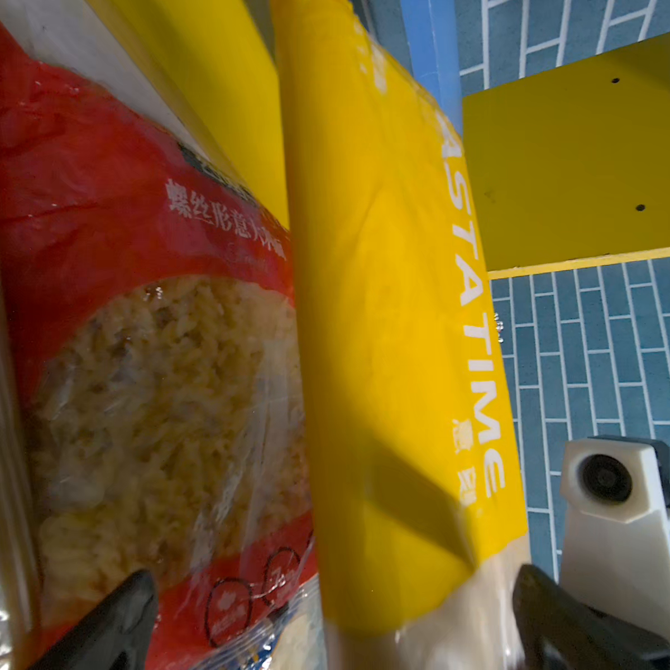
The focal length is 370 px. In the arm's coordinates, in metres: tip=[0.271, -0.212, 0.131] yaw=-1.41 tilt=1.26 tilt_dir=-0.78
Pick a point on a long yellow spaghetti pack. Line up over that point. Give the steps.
Long yellow spaghetti pack: at (419, 501)
Going straight down, the gripper lands at: (328, 584)
Offset right in the picture ≈ -0.003 m
Offset up in the picture ≈ 0.021 m
Picture right, in the arm's axes = (cos(yaw), sin(yaw)) = (cos(-1.41), sin(-1.41)) = (0.160, -0.987)
Picture up, in the arm's axes = (-sin(yaw), cos(yaw)) = (0.987, 0.160)
Move = offset right · picture right + offset up · picture up = -0.003 · (0.160, -0.987) + 0.021 · (0.987, 0.160) = (0.020, 0.006) m
Goal = tip + move = (0.271, -0.212) + (0.020, 0.006) = (0.291, -0.206) m
Length of the move = √(0.020² + 0.006²) = 0.021 m
Lined up already (within 0.02 m)? 0.021 ≥ 0.02, so no
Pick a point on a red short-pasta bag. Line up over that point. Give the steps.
Red short-pasta bag: at (147, 257)
Going straight down, the gripper lands at: (328, 584)
Offset right in the picture ≈ 0.003 m
Offset up in the picture ≈ 0.092 m
Picture right, in the arm's axes = (cos(yaw), sin(yaw)) = (cos(-1.41), sin(-1.41)) = (0.160, -0.987)
Picture up, in the arm's axes = (-sin(yaw), cos(yaw)) = (0.987, 0.160)
Move = offset right · picture right + offset up · picture up = 0.003 · (0.160, -0.987) + 0.092 · (0.987, 0.160) = (0.091, 0.012) m
Goal = tip + move = (0.271, -0.212) + (0.091, 0.012) = (0.362, -0.200) m
Length of the move = √(0.091² + 0.012²) = 0.092 m
Lined up already (within 0.02 m)? 0.092 ≥ 0.02, so no
